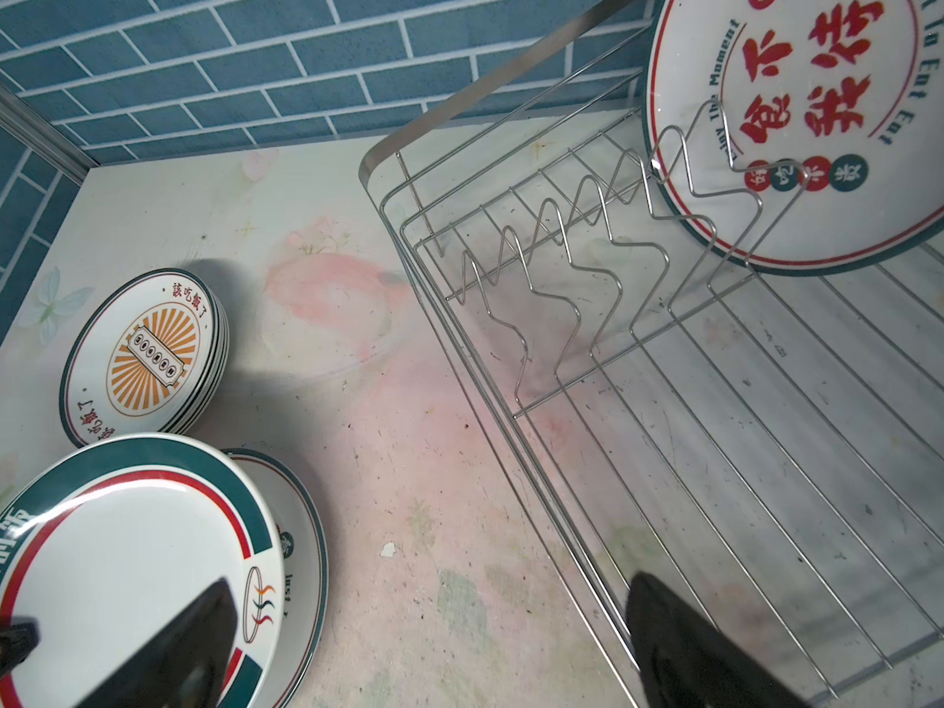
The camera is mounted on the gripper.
Question: For alignment with the green-rimmed plate located at (147, 517), what lateral step should the arm take in millimeters?
Answer: Left 185mm

Question: Along the approach direction, how far is the green-rimmed plate located at (147, 517) past the fingertips in millimeters?
Answer: Approx. 138mm

Question: Give me the side offset to the lettered plate located at (843, 84), measured from the fingertips. Give it in millimeters.
Answer: Right 224mm

Question: My fingers vs the dish rack located at (733, 423): how far apart, left to right in millimeters?
Answer: Right 213mm

